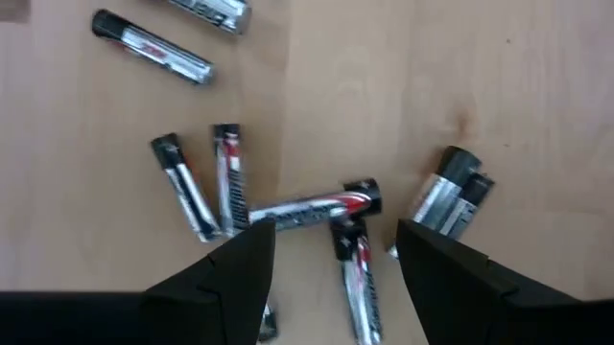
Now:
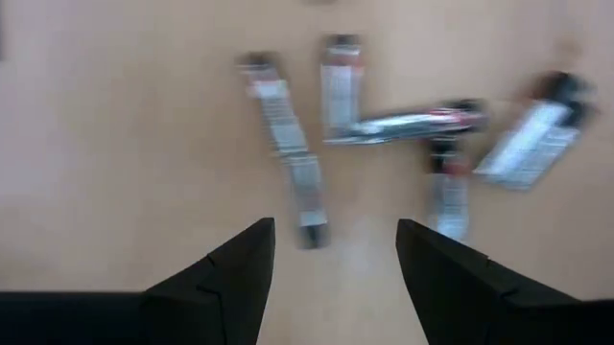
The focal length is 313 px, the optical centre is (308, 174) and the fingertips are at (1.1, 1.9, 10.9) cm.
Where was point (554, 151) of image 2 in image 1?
[454, 227]
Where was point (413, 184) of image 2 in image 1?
[326, 272]
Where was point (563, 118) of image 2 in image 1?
[459, 194]
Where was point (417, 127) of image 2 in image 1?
[318, 213]
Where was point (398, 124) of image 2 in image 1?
[300, 208]
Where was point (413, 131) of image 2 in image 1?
[316, 216]
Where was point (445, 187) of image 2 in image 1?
[355, 275]
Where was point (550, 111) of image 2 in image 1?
[447, 186]
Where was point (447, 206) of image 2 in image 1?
[360, 296]
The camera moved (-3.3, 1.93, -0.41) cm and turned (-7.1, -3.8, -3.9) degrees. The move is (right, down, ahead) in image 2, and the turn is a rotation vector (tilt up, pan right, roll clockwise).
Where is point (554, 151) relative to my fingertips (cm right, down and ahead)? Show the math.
In image 1: (454, 227)
Lens distortion: small
With the camera's turn undone = (454, 227) rotated by (7.1, 3.8, 3.9) degrees = (475, 199)
Shift in x = 475 − 554 = -79 px
Pixels from centre = 475 − 308 = 167 px
Depth = (focal length × move right − pixels from centre × move ahead) ÷ shift = (313 × (-3.3) − 167 × (-0.41)) ÷ (-79) = (-1032.9 − (-68.47)) ÷ (-79) = -964.43 ÷ (-79) = 12.2 cm
Right of the camera = (x − centre x) × depth ÷ focal length = (554 − 308) × 12.2 ÷ 313 = 9.6 cm
Down from the camera = (y − centre y) × depth ÷ focal length = (151 − 174) × 12.2 ÷ 313 = -0.9 cm
Offset = (right, down, depth) − fingertips = (9.6, -0.9, 12.2) − (1.1, 1.9, 10.9) = (8.5, -2.8, 1.3) cm
Would the fingertips close on that exact spot? no
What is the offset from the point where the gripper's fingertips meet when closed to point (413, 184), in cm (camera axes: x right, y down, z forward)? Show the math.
In image 1: (326, 272)
Lens distortion: small
With the camera's turn undone = (326, 272) rotated by (7.1, 3.8, 3.9) degrees = (341, 233)
Shift in x = 341 − 413 = -72 px
Pixels from centre = 341 − 308 = 33 px
Depth = (focal length × move right − pixels from centre × move ahead) ÷ shift = (313 × (-3.3) − 33 × (-0.41)) ÷ (-72) = (-1032.9 − (-13.53)) ÷ (-72) = -1019.37 ÷ (-72) = 14.2 cm
Right of the camera = (x − centre x) × depth ÷ focal length = (413 − 308) × 14.2 ÷ 313 = 4.8 cm
Down from the camera = (y − centre y) × depth ÷ focal length = (184 − 174) × 14.2 ÷ 313 = 0.5 cm
Offset = (right, down, depth) − fingertips = (4.8, 0.5, 14.2) − (1.1, 1.9, 10.9) = (3.7, -1.4, 3.3) cm
Would the fingertips close on that exact spot? no
